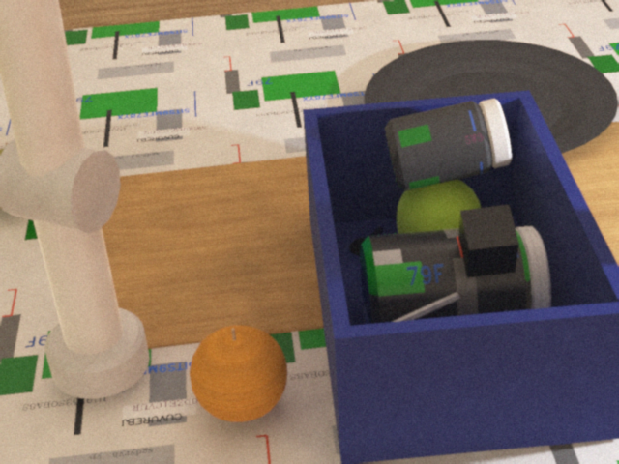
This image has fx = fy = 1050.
extra depth of point x=114, y=139 over the jar near x=448, y=143 (centimetres)	29
extra depth of point x=612, y=101 over point x=533, y=345 (centimetres)	41
extra depth of point x=566, y=172 over point x=63, y=85 (centimetres)	13
